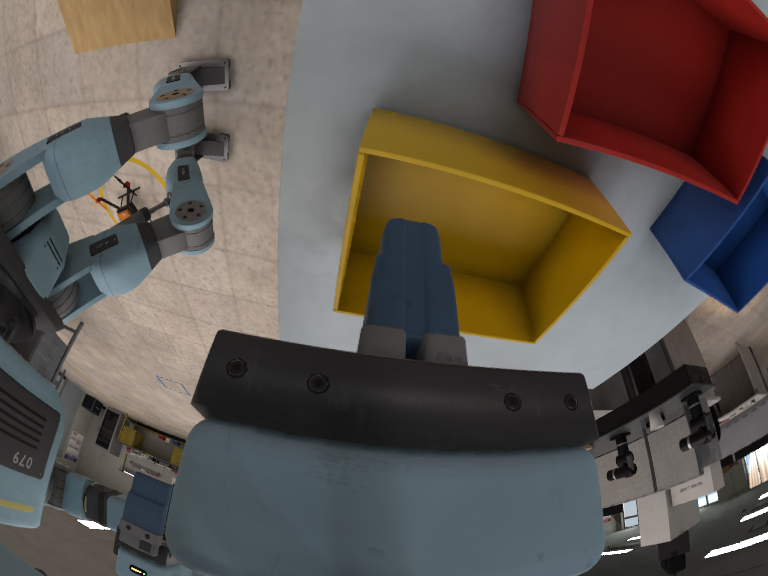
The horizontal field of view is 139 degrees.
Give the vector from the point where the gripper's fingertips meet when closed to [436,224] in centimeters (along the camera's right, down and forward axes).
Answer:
(4.0, -4.5, 15.5)

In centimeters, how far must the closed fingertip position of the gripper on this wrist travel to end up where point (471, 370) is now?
7.0

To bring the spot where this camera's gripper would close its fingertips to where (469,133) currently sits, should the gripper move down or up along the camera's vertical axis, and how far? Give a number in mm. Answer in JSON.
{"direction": "up", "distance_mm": 105}

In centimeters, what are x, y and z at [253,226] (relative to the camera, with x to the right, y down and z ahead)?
(-61.9, -29.2, 139.9)

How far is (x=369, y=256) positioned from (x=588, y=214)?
0.207 metres

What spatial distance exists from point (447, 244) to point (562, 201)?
0.453 ft

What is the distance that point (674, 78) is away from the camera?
140mm

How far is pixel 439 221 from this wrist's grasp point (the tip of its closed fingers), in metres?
0.165

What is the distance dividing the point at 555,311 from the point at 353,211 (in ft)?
0.662

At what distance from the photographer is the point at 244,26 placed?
734 millimetres

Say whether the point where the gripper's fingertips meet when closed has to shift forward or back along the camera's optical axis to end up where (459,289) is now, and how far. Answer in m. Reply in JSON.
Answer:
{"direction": "forward", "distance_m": 0.183}

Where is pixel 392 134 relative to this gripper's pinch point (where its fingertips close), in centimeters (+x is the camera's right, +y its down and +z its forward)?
(-0.3, -8.1, 4.9)

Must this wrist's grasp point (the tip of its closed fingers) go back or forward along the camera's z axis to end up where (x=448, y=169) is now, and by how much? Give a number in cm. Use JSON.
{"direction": "forward", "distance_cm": 3.4}

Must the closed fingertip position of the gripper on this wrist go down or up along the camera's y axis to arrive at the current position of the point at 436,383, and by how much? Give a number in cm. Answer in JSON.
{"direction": "down", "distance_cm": 3.4}

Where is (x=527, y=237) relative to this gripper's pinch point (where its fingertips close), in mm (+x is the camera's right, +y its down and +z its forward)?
(133, -36, 156)

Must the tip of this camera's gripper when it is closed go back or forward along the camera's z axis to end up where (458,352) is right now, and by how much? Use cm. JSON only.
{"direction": "back", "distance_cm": 5.2}

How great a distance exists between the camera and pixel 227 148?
1.072 m

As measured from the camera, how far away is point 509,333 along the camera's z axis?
28.9 cm

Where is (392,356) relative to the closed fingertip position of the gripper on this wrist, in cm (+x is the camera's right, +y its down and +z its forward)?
(-0.6, 2.9, -5.6)

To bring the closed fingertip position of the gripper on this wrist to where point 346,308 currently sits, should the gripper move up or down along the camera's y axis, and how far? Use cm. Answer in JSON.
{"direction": "down", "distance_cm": 3.1}
